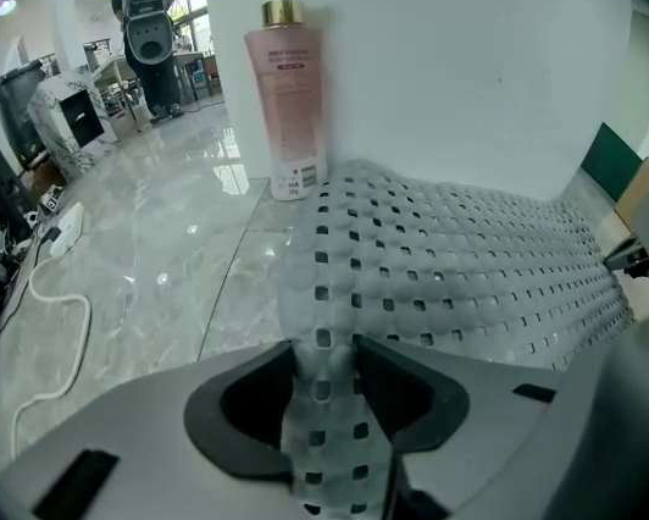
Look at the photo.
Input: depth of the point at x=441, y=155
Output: 21.2 centimeters.
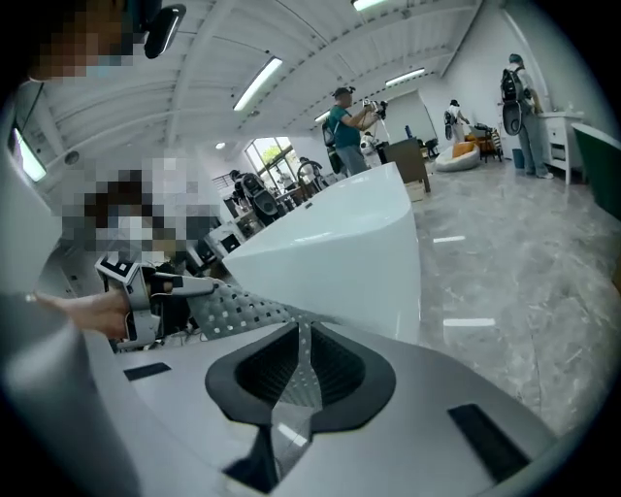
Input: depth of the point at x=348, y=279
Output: 29.0 centimeters.
